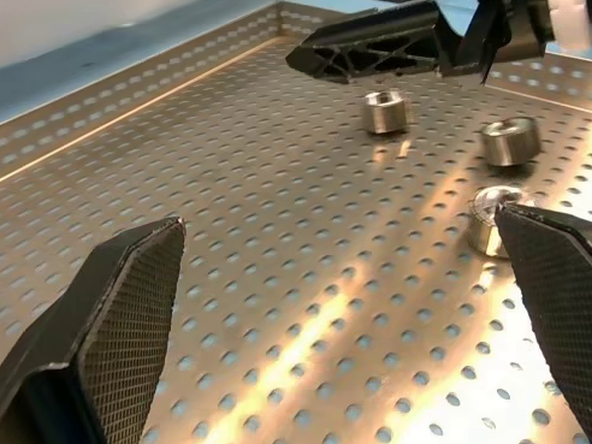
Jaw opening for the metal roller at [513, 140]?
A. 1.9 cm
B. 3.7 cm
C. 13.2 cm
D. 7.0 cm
B
